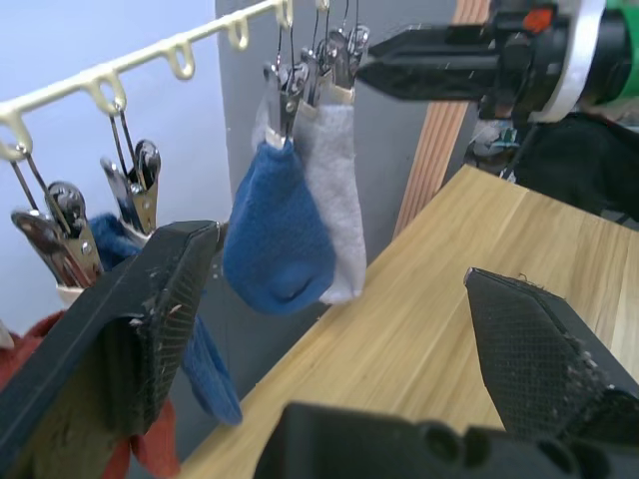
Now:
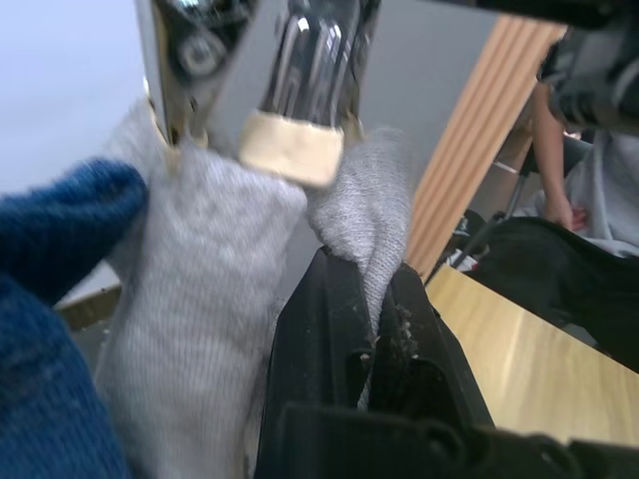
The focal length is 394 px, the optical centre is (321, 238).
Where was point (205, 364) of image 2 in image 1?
[336, 175]
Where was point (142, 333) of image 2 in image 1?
[317, 170]
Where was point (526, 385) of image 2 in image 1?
[521, 235]
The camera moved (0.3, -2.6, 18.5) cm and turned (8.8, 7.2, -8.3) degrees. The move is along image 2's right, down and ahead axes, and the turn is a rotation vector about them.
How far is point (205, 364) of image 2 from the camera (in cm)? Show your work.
Same point in image 1: (336, 175)
Lens distortion: small
With the camera's turn undone = (336, 175) rotated by (-8.8, -7.2, 8.3) degrees = (291, 235)
Parallax in y = 235 - 364 = -129 px
Pixels from centre = 235 - 238 = -3 px
Depth = (focal length · move down - pixels from centre · move ahead) / parallax = (394 · (-2.6) - (-3) · 18.5) / (-129) = (-1024.4 - (-55.5)) / (-129) = -968.9 / (-129) = 7.5 cm
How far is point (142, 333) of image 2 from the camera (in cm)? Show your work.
Same point in image 1: (317, 170)
Lens distortion: small
With the camera's turn undone = (317, 170) rotated by (-8.8, -7.2, 8.3) degrees = (273, 227)
Parallax in x = 273 - 142 = 131 px
Pixels from centre = 273 - 321 = -48 px
Depth = (focal length · move right - pixels from centre · move ahead) / parallax = (394 · 0.3 - (-48) · 18.5) / 131 = (118.2 - (-888)) / 131 = 1006.2 / 131 = 7.7 cm
